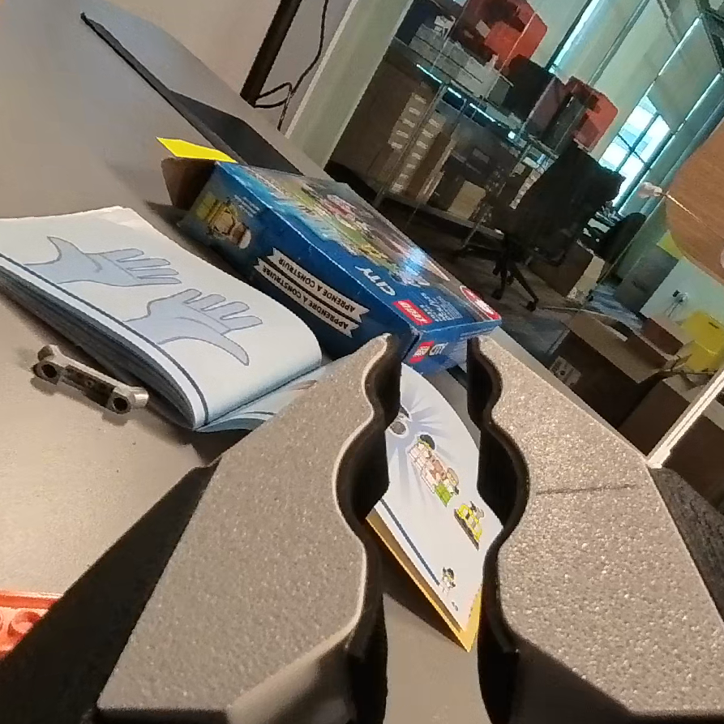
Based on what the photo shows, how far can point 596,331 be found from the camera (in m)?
2.973

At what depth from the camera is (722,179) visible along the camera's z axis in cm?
36.3

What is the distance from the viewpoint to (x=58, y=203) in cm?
35.0

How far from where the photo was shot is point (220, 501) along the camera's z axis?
0.092m

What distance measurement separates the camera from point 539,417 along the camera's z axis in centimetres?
10.3

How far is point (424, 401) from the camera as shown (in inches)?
11.68

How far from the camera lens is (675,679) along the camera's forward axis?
0.201 ft

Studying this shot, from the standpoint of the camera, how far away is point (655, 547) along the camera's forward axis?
0.252 ft

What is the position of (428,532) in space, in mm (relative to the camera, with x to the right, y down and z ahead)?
(27, 66, 241)

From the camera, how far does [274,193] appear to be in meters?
0.392
